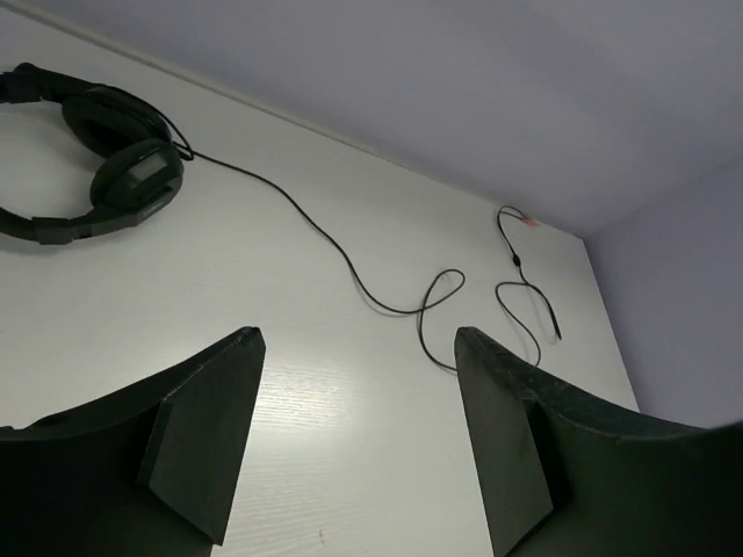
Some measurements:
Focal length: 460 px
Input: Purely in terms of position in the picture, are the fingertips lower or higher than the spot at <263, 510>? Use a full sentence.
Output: The fingertips are higher in the picture.
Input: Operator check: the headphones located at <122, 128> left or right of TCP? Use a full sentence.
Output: Compared with the jaws, the headphones located at <122, 128> is off to the left.
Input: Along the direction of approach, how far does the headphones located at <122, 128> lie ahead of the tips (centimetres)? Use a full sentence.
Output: Moving straight along its axis, the tool tip reaches the level of the headphones located at <122, 128> after 28.7 centimetres.
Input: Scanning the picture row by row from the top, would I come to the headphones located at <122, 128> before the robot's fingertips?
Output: Yes.
